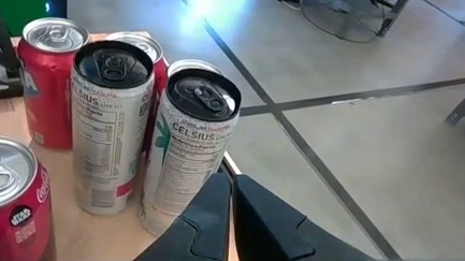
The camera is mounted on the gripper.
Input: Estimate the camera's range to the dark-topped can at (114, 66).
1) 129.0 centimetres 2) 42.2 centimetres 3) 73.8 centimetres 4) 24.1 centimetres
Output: 4
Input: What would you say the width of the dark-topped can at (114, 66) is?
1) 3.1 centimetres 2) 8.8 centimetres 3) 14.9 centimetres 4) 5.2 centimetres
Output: 4
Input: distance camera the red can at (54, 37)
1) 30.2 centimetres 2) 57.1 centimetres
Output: 1
